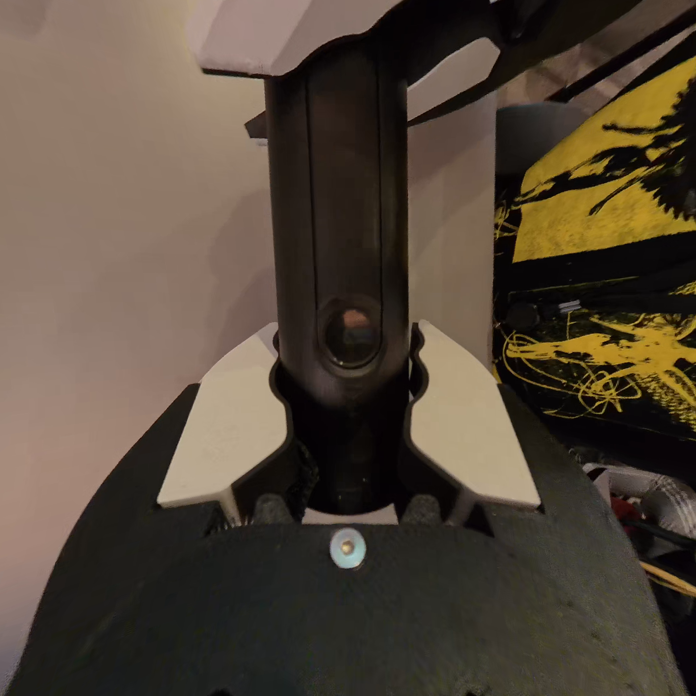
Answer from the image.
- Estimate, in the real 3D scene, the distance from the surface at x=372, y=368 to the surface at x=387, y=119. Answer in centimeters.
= 6.9
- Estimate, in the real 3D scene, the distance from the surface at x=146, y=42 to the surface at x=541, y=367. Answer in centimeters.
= 39.7
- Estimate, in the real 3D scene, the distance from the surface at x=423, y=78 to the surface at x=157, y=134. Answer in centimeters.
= 16.7
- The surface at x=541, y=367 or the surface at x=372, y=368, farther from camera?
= surface at x=541, y=367
